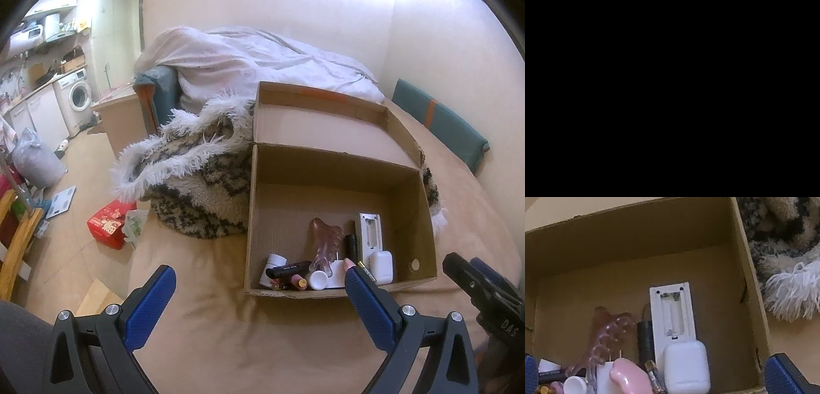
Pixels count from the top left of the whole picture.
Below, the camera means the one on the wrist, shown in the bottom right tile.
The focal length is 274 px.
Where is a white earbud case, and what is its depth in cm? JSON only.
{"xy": [685, 368], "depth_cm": 24.0}
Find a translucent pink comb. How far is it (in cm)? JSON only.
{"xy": [606, 337], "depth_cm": 30.6}
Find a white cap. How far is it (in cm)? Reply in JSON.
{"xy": [575, 388], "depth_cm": 25.1}
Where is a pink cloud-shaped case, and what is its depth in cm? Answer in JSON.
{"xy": [629, 377], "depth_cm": 24.6}
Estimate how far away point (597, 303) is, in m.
0.336
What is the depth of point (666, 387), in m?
0.240
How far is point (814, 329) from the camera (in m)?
0.266
